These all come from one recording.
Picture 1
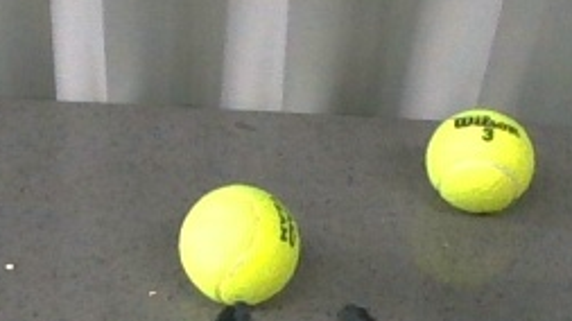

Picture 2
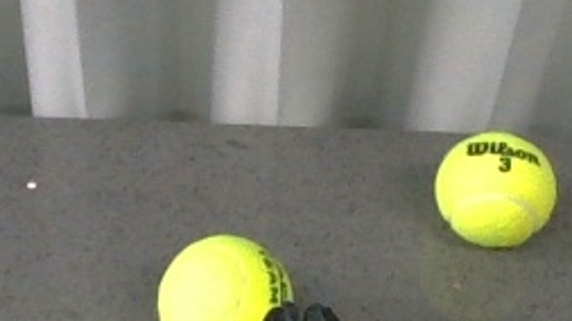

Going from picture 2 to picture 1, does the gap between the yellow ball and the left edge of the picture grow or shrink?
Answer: shrink
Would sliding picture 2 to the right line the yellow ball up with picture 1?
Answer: no
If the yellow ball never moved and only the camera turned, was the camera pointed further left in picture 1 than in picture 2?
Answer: no
